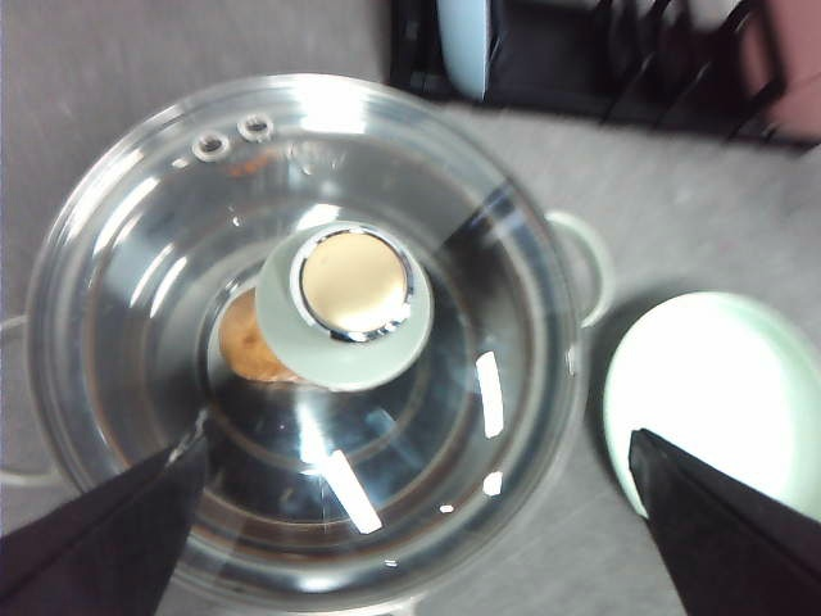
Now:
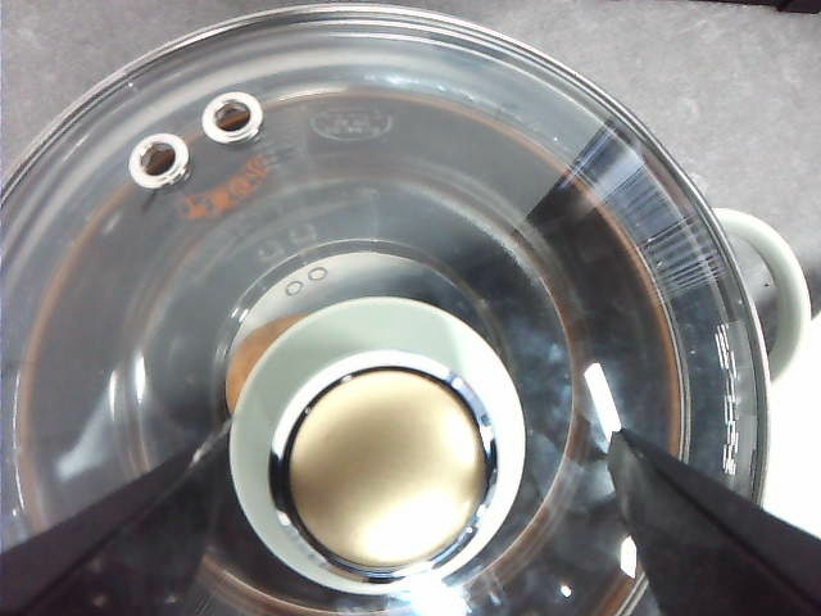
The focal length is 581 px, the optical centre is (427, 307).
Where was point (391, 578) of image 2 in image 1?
[355, 340]
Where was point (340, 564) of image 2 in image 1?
[329, 328]
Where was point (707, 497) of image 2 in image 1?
on the gripper
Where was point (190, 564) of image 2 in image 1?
on the gripper
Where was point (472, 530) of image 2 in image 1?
[400, 317]
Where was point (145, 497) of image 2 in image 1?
on the gripper
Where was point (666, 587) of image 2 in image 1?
on the gripper
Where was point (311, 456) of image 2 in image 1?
[314, 271]
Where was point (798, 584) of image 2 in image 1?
on the gripper
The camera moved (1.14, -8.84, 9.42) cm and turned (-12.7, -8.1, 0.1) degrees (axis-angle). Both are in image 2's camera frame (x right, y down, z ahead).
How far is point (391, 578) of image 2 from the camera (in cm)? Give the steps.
In image 1: (355, 340)
Lens distortion: small
Corrected for the turn = (355, 340) rotated by (12.7, 8.1, -0.1) degrees = (437, 210)
Parallax in y = 210 - 578 = -368 px
Pixels from centre = 210 - 307 = -97 px
Depth = (focal length · move down - pixels from centre · move ahead) / parallax = (581 · (-8.84) - (-97) · 9.42) / (-368) = (-5136.04 - (-913.74)) / (-368) = -4222.3 / (-368) = 11.5 cm
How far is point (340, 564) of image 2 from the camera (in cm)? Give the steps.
In image 1: (329, 328)
Lens distortion: small
Corrected for the turn = (329, 328) rotated by (12.7, 8.1, -0.1) degrees = (411, 198)
Parallax in y = 198 - 564 = -366 px
Pixels from centre = 198 - 307 = -109 px
Depth = (focal length · move down - pixels from centre · move ahead) / parallax = (581 · (-8.84) - (-109) · 9.42) / (-366) = (-5136.04 - (-1026.78)) / (-366) = -4109.26 / (-366) = 11.2 cm
